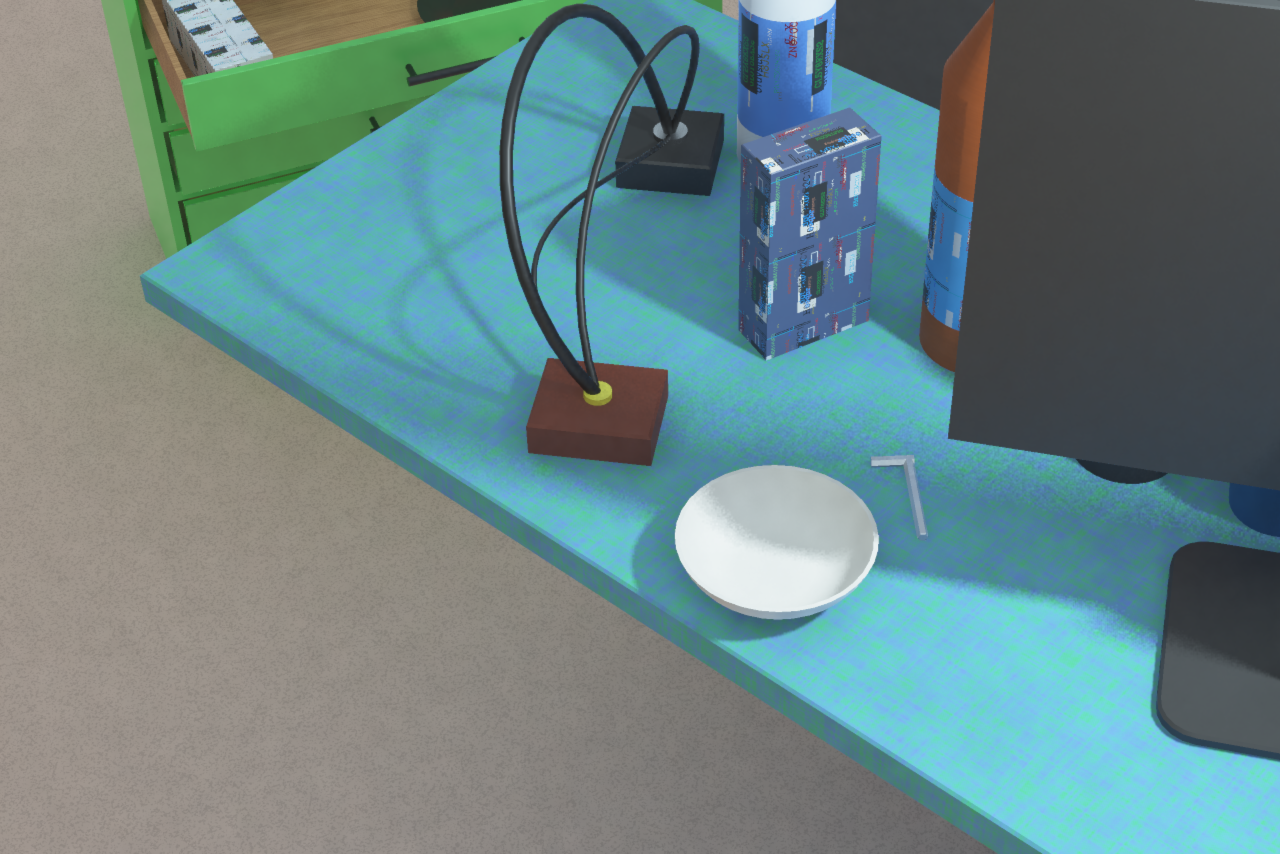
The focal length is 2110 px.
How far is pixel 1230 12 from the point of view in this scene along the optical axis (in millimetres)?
1045

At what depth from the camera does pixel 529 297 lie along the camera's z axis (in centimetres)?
144.5

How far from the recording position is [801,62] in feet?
5.403

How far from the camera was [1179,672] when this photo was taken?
1323 mm

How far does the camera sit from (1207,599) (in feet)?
4.484

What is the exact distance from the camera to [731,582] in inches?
54.90

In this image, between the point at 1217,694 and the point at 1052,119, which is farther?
the point at 1217,694

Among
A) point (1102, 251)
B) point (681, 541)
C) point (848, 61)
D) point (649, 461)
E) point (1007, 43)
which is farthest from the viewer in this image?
point (848, 61)

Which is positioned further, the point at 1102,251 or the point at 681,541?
the point at 681,541

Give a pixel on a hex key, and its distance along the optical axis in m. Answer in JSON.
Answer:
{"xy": [911, 485], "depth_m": 1.453}

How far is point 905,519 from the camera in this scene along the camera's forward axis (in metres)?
1.439

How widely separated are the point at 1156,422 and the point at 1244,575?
20.2cm

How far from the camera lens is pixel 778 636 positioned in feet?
4.477

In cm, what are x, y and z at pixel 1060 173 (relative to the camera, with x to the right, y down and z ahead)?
(22.6, -13.6, 113.4)

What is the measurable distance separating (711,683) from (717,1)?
0.822 meters

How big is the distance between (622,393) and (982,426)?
1.032 feet

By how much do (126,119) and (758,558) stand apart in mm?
2100

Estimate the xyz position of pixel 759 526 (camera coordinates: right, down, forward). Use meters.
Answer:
(0.081, 0.067, 1.428)
